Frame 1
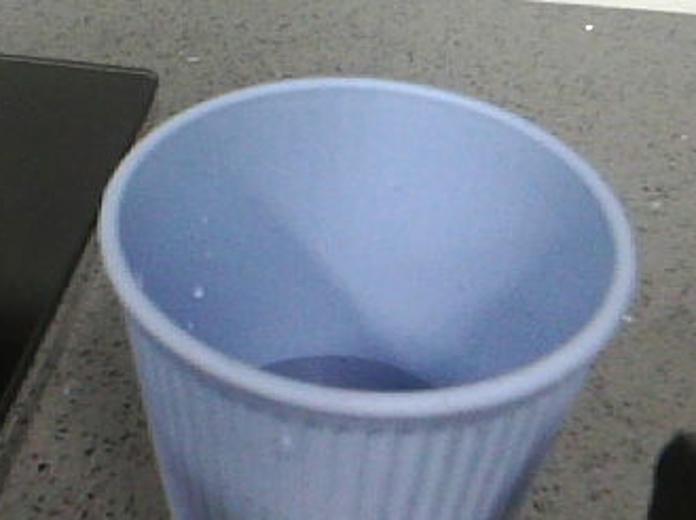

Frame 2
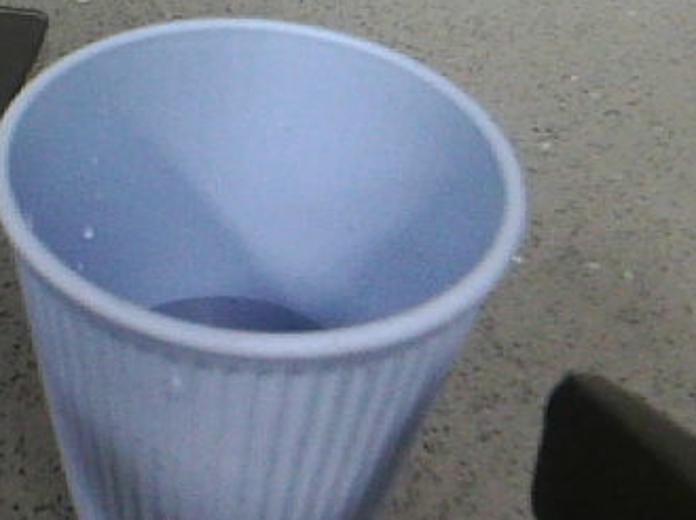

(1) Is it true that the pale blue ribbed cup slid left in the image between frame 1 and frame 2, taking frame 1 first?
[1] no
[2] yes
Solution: [2] yes
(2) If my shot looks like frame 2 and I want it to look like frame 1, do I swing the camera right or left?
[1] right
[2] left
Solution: [2] left
